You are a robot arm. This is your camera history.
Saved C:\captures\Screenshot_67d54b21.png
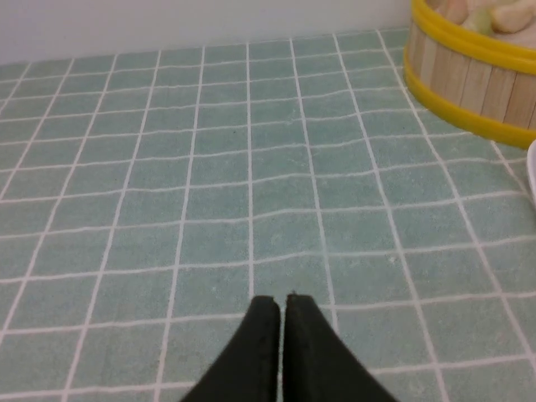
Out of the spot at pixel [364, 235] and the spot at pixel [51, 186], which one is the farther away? The spot at pixel [51, 186]
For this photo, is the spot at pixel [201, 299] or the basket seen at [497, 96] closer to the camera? The spot at pixel [201, 299]
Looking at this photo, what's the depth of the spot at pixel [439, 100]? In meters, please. Around 0.407 metres
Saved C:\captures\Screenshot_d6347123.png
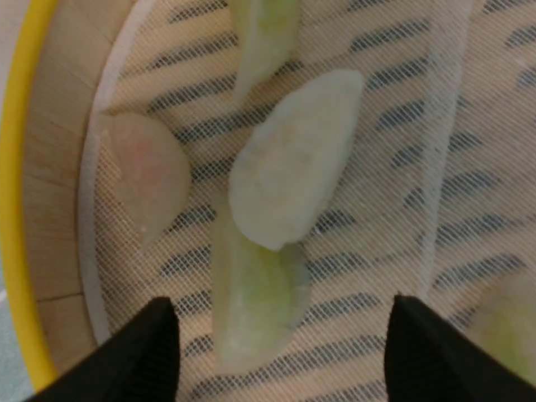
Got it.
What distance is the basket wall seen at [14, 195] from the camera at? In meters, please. Around 0.128 metres
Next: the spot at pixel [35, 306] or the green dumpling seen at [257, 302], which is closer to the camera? The spot at pixel [35, 306]
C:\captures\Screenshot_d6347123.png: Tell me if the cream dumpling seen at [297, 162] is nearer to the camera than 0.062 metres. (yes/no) No
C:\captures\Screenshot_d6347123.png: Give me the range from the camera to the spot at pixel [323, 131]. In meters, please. Around 0.154 metres
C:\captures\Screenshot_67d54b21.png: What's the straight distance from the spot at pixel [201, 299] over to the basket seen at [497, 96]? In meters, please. Around 0.256 metres
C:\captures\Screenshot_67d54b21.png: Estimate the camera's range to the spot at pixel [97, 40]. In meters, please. Around 0.545 metres
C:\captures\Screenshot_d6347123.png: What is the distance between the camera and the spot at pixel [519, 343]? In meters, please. Around 0.161 metres
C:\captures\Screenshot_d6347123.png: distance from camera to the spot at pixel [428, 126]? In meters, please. Around 0.168 metres
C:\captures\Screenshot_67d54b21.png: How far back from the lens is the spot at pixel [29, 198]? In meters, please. Around 0.364 metres
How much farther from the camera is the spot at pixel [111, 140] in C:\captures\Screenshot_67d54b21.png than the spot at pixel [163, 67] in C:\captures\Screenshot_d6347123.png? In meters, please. 0.253 metres
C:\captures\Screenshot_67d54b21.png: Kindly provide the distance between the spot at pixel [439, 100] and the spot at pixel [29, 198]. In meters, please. Around 0.321 metres
